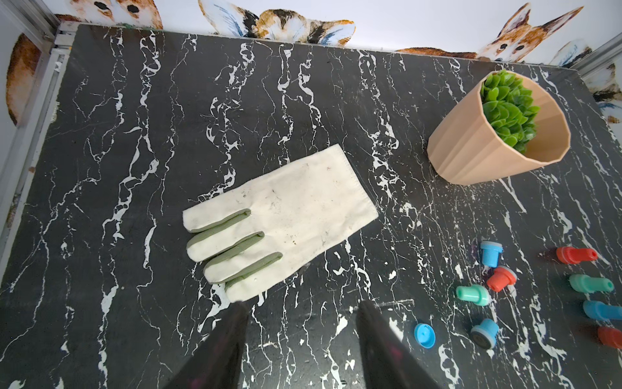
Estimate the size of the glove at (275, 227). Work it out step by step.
Real span ≈ 24.1 cm
Opposite edges: (206, 259), (362, 188)
Span in pixels = sqrt((362 - 206)^2 + (259 - 188)^2) = 171 px
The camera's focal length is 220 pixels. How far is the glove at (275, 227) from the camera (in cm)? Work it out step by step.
Distance = focal length * real span / span in pixels = 220 * 24.1 / 171 = 31.0 cm
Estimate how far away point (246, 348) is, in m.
0.078
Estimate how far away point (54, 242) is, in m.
0.260
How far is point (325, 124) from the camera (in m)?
0.378
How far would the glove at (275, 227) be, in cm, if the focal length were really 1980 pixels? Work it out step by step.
Distance = focal length * real span / span in pixels = 1980 * 24.1 / 171 = 279.1 cm
